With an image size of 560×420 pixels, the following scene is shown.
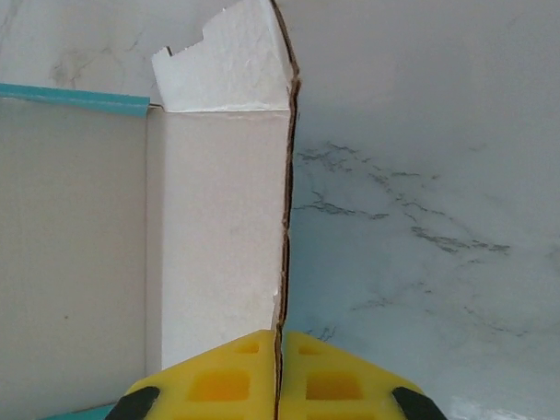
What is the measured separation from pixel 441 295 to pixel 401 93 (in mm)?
71

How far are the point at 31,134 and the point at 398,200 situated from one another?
0.171 m

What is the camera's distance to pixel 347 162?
0.470ft

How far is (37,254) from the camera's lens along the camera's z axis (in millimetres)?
180

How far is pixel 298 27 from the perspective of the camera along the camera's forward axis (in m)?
0.157

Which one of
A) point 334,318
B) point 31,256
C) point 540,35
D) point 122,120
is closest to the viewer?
point 540,35

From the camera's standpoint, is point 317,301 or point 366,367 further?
point 317,301

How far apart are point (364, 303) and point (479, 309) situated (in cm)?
4.0

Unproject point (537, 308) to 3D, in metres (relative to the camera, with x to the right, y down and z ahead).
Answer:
(0.075, 0.029, 0.105)

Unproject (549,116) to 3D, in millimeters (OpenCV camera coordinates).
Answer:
(76, -26, 102)

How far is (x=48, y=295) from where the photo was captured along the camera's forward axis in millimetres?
185

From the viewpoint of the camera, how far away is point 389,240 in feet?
0.437

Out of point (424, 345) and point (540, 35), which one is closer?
point (540, 35)

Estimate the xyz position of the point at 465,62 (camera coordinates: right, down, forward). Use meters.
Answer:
(0.059, -0.047, 0.116)

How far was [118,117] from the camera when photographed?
202 mm

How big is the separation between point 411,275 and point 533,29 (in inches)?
3.28

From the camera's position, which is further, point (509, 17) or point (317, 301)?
point (317, 301)

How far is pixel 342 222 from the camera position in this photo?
0.478 feet

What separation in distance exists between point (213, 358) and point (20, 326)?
15.8 cm

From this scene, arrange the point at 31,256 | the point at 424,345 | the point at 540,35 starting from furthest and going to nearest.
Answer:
1. the point at 31,256
2. the point at 424,345
3. the point at 540,35

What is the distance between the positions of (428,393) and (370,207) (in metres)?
0.068

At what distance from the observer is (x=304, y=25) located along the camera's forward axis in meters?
0.155

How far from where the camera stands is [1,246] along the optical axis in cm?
17.0
